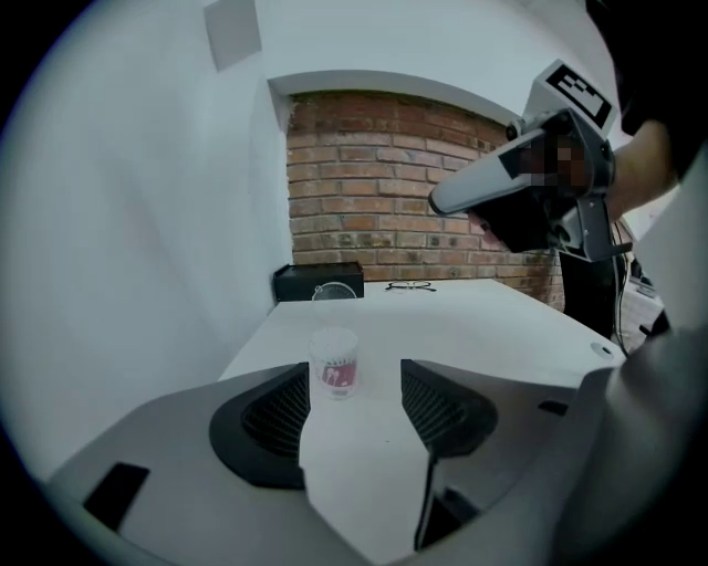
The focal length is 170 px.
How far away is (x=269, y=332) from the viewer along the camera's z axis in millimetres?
305

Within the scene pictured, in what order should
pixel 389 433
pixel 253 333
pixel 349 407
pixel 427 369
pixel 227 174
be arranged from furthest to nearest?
pixel 253 333
pixel 227 174
pixel 349 407
pixel 389 433
pixel 427 369

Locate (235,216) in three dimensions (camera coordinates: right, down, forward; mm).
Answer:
(-233, -127, 270)

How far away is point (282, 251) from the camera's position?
48.7cm

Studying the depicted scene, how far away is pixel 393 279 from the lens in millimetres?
588

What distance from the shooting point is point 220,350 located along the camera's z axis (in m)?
0.22

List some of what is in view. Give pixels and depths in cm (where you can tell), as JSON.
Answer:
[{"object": "cotton swab container", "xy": [333, 363], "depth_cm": 15.2}, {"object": "white table", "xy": [487, 333], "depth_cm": 27.6}, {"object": "clear round lid", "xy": [333, 293]}]

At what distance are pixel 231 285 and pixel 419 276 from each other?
1.853ft

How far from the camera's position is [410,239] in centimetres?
55.0

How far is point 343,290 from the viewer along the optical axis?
436mm

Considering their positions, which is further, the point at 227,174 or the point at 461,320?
the point at 461,320

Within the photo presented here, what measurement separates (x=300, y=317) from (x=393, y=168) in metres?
0.53

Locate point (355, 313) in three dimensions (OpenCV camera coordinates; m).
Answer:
(-0.001, 0.072, 0.374)

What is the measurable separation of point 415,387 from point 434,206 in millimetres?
124

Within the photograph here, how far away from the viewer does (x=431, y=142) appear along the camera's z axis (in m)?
0.45

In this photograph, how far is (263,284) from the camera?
38.0 cm

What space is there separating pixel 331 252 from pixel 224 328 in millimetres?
388

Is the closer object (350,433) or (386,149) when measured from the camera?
(350,433)
